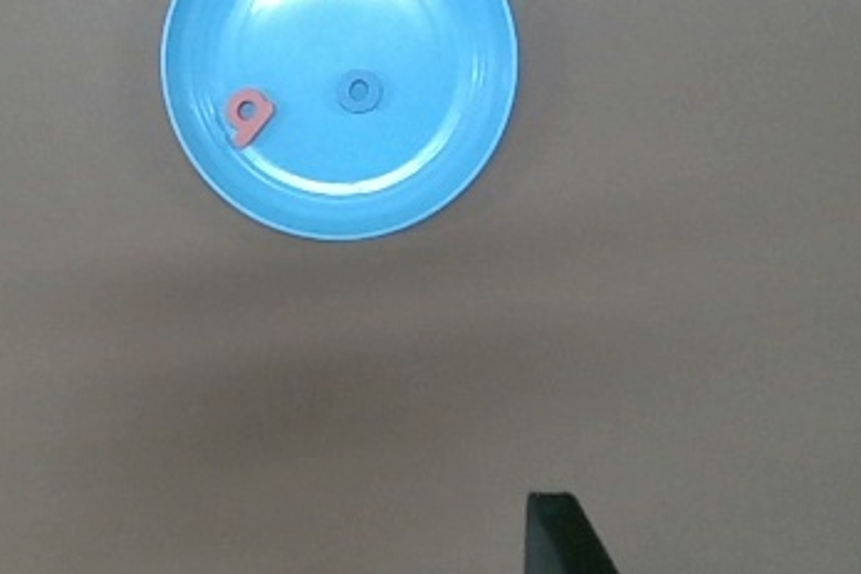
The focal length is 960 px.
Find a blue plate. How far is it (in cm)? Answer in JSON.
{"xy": [340, 48], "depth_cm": 55.0}
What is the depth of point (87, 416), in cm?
58.8
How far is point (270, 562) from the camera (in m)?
0.597
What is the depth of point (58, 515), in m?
0.597
